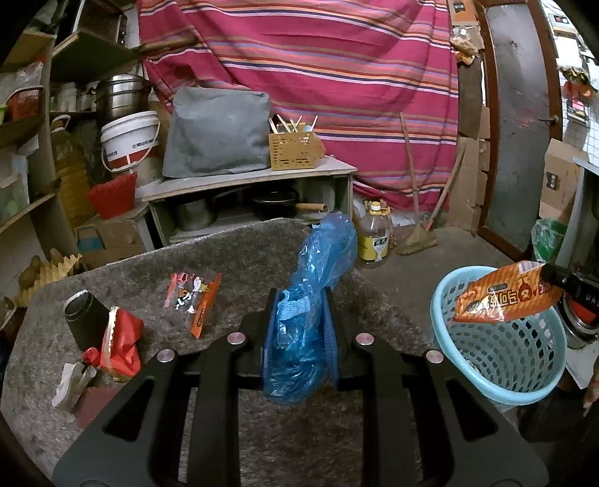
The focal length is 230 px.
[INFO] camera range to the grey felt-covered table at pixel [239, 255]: 40 centimeters
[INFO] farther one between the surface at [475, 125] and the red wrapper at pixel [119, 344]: the surface at [475, 125]
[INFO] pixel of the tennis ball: no tennis ball in this image
